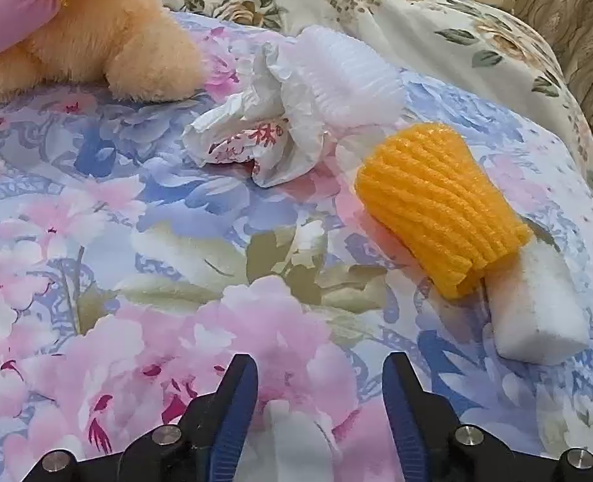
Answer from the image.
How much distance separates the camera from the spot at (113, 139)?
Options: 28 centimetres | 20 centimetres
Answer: 20 centimetres
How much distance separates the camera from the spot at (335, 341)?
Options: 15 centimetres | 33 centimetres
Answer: 15 centimetres
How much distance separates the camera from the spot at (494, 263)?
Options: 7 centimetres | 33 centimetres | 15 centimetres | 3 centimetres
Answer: 15 centimetres
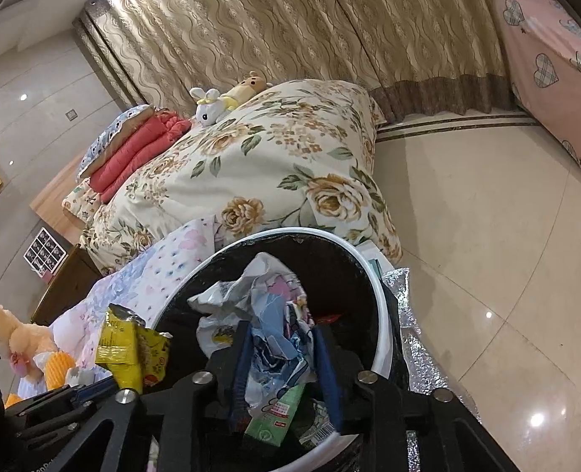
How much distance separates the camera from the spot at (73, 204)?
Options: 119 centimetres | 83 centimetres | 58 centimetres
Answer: 119 centimetres
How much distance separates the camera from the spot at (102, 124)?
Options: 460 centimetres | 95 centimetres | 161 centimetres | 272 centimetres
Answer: 161 centimetres
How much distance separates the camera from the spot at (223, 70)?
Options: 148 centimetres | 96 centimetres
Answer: 148 centimetres
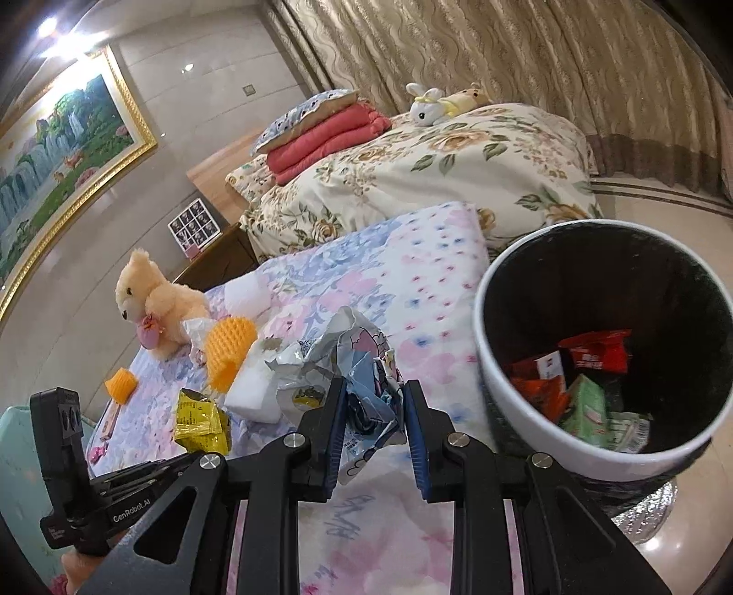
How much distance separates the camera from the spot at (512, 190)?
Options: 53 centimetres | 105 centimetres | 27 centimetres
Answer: 53 centimetres
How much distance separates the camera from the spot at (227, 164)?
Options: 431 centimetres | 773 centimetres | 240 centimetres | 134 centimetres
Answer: 134 centimetres
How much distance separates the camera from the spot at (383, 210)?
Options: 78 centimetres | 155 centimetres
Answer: 78 centimetres
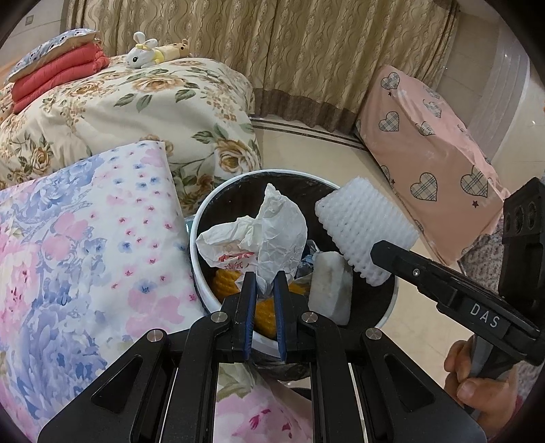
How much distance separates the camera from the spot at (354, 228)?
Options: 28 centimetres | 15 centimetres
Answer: 15 centimetres
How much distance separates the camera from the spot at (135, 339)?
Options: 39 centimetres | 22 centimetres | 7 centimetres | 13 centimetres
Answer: 13 centimetres
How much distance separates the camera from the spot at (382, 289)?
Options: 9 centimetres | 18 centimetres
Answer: 18 centimetres
